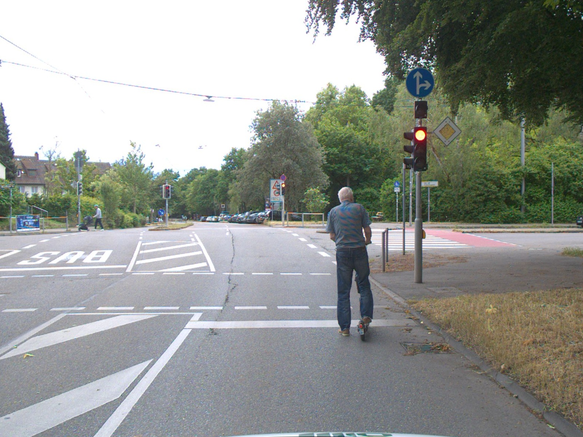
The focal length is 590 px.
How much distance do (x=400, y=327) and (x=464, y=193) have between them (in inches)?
1468

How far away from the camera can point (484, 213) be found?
42.0m

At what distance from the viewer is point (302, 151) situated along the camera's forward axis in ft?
172

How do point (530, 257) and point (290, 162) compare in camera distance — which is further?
point (290, 162)

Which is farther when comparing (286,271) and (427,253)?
(427,253)

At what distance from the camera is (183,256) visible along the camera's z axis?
61.0ft

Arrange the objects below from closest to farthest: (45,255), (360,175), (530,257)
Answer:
(530,257) → (45,255) → (360,175)

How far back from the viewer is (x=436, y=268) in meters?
14.8

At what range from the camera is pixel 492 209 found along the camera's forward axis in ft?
138

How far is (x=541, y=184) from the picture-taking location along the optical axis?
42.8 metres

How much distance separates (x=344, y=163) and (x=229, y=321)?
5323cm

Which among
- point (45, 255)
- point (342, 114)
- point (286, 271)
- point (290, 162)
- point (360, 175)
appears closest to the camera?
point (286, 271)

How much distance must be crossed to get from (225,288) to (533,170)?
36.0 m

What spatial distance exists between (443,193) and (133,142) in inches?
1346

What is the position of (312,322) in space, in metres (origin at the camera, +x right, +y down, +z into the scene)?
(0.30, 1.39, 8.29)

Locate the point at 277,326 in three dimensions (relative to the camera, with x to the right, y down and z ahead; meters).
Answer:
(-0.19, 1.39, 7.97)

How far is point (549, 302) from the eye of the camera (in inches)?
301

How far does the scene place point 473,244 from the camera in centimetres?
2425

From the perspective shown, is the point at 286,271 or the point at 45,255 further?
the point at 45,255

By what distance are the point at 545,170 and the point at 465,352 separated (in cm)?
4005

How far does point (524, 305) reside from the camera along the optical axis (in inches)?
294

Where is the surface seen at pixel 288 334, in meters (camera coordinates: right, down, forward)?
(-0.03, 1.39, 7.42)

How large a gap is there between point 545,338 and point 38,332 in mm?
5934
